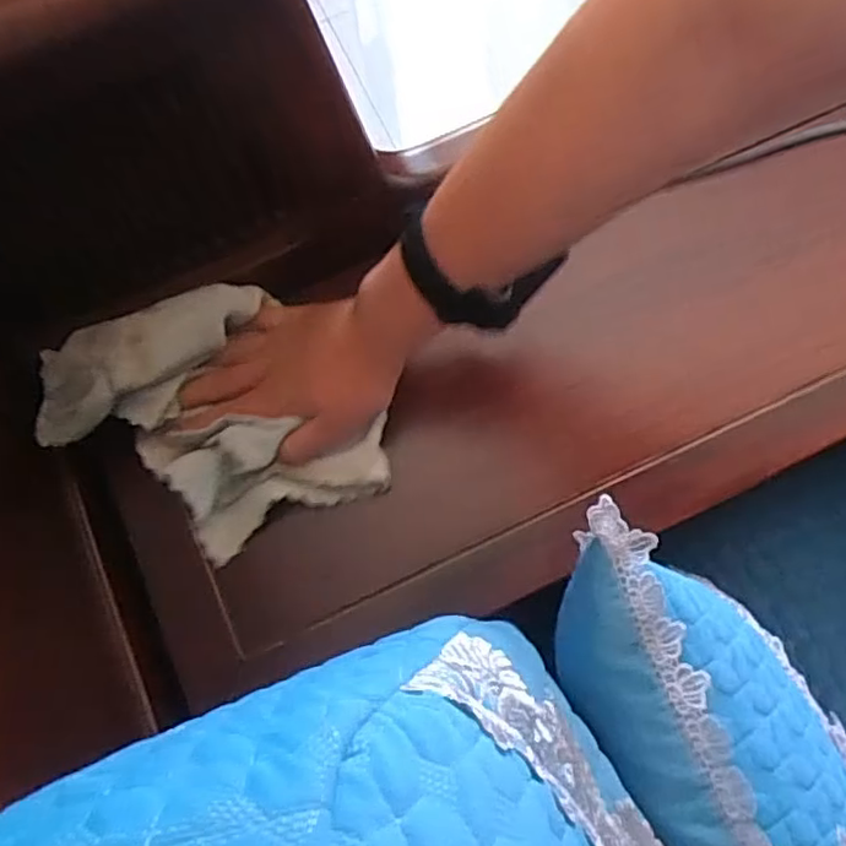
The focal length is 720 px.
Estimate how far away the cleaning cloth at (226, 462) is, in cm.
48.8
